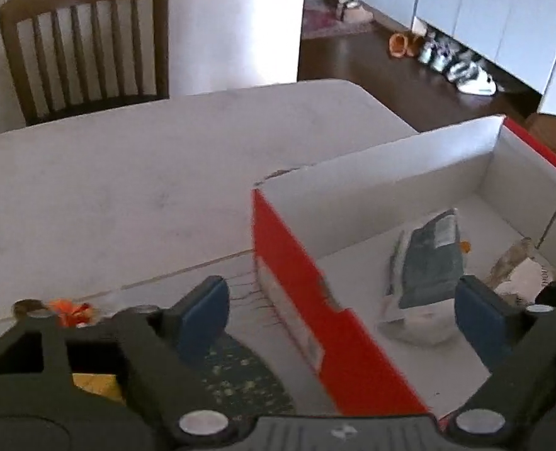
What's the range from the camera to the red shoebox located at (x=298, y=292)?
A) 325 mm B) 181 mm C) 582 mm
Answer:
A) 325 mm
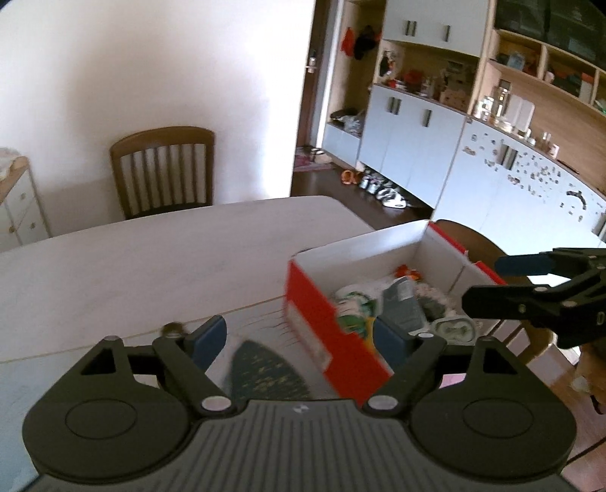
What's the range from the camera to the wooden chair located at (x=164, y=170)?
A) 2289 mm B) 9923 mm C) 4765 mm D) 1099 mm
Answer:
D) 1099 mm
